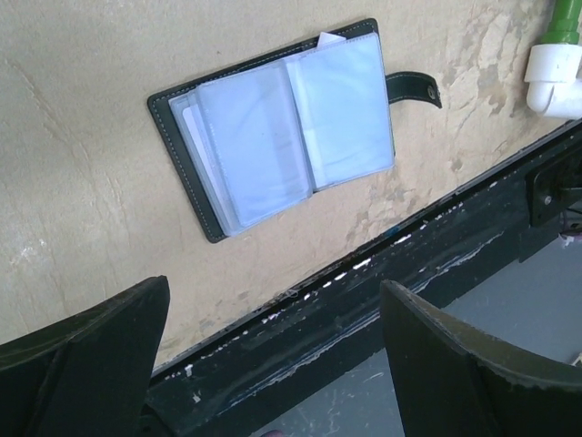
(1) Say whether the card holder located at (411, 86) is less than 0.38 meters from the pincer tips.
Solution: Yes.
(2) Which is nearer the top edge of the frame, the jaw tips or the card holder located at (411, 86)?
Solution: The card holder located at (411, 86).
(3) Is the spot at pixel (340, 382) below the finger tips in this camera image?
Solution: Yes.
